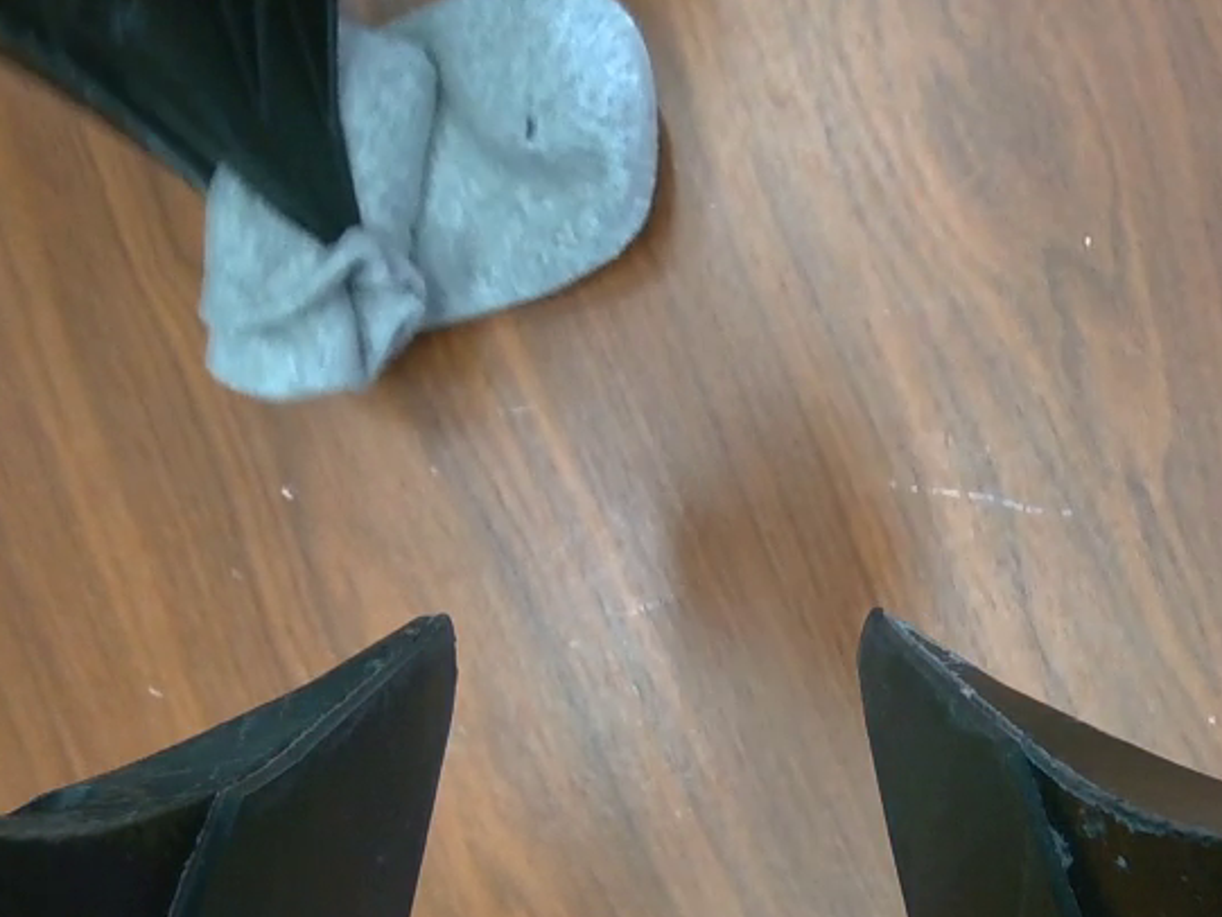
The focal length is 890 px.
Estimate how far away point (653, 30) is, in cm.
23.0
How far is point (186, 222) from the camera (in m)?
0.258
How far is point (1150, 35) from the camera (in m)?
0.209
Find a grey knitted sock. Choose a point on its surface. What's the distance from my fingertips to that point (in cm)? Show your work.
Where the fingertips would meet: at (653, 633), depth ≈ 14.9 cm
Grey knitted sock: at (500, 111), depth ≈ 22.7 cm
Ahead = object depth - fingertip depth = 22.7 - 14.9 = 7.8 cm
Right of the fingertips ≈ -4.0 cm
Down from the fingertips ≈ -12.5 cm
Distance = √(ahead² + right² + down²) = √(7.8² + (-4.0)² + (-12.5)²) = 15.3 cm
